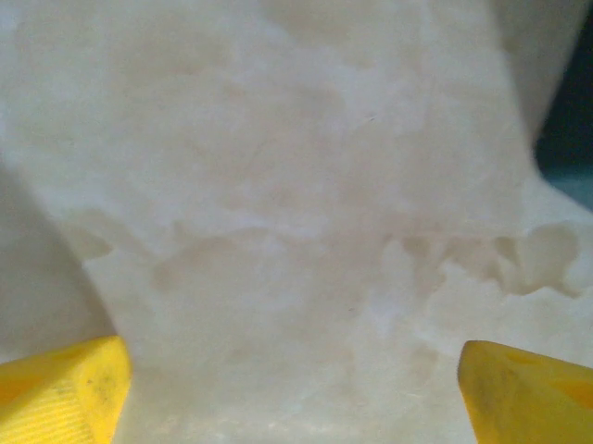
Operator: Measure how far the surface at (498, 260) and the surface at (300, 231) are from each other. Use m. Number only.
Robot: 0.073
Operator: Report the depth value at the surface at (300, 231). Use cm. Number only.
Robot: 10.7
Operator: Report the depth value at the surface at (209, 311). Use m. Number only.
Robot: 0.101
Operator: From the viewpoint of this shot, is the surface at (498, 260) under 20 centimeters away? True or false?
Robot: true
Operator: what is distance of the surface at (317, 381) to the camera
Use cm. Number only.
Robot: 11.0
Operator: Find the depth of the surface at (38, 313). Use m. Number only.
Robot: 0.089
